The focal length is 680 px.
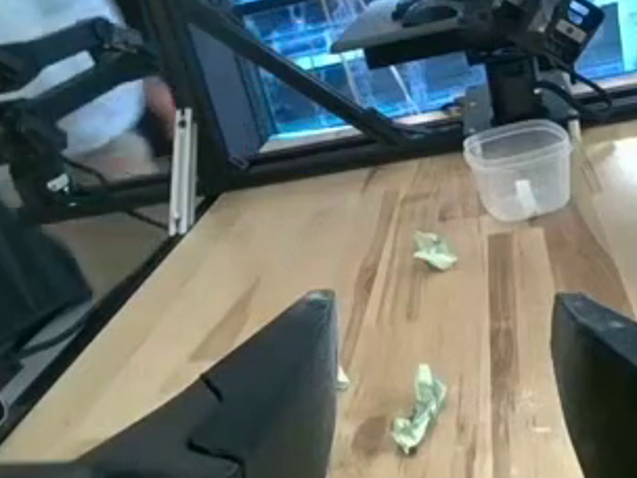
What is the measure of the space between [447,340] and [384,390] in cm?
5.4

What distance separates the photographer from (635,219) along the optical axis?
48.6 cm

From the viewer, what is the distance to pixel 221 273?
1.959 feet

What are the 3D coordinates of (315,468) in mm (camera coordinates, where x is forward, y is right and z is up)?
(92, 0, -30)

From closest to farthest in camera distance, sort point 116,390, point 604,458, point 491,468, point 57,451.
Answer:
point 604,458, point 491,468, point 57,451, point 116,390

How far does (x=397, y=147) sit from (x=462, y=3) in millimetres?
224

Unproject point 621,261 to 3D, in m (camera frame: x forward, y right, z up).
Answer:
(0.442, 0.204, -0.015)

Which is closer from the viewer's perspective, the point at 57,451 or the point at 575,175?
the point at 57,451

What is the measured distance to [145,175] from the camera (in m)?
0.762

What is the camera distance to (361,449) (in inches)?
13.89

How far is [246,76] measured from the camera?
2.544 ft

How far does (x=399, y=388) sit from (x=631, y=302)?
0.496 ft

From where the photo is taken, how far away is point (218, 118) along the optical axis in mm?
741

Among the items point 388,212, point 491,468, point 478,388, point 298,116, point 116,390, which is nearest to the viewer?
point 491,468

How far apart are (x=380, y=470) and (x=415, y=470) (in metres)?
0.018

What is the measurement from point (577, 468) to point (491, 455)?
41 millimetres

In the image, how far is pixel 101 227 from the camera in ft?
2.453

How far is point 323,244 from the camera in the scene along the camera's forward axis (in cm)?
59.5

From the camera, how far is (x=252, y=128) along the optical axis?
78.8 centimetres

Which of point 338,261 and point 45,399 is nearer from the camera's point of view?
point 45,399

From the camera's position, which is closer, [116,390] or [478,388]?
[478,388]

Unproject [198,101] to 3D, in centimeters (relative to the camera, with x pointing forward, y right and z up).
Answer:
(72.4, -12.5, 14.5)
